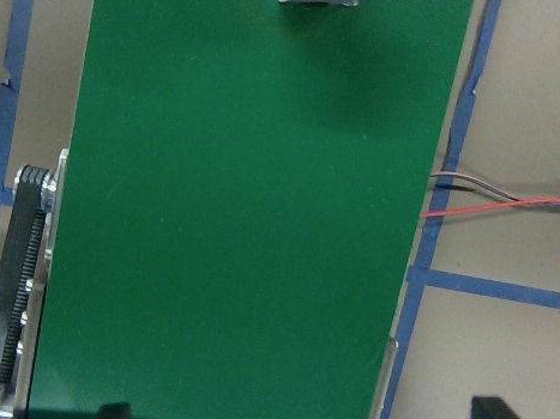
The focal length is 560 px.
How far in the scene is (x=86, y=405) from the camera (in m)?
0.236

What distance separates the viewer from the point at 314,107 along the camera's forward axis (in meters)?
0.229

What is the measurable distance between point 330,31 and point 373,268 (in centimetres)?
10.0

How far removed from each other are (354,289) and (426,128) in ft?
0.244

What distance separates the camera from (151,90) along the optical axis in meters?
0.219

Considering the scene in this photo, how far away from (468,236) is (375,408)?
121 millimetres

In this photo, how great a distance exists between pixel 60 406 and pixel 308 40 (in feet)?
0.609

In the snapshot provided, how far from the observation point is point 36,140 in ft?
0.934

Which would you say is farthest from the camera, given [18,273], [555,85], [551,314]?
[551,314]

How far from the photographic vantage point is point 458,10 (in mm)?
230

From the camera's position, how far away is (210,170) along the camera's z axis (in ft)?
0.746

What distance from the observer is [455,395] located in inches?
13.34

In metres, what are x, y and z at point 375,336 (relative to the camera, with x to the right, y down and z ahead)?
(0.042, 0.056, 0.247)

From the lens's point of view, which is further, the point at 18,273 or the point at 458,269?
the point at 458,269

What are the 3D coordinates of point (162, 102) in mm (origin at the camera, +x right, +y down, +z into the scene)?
(-47, -43, 220)

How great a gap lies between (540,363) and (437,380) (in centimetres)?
6.4

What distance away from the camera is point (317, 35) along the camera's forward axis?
22.5cm

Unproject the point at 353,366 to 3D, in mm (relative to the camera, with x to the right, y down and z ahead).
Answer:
(32, 70, 248)

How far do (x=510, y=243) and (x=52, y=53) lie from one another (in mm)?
271

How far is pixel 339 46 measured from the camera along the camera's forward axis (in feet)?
0.744

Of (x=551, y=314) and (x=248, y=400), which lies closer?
(x=248, y=400)

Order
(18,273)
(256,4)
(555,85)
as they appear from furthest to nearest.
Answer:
(555,85) → (18,273) → (256,4)

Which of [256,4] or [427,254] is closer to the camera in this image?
[256,4]
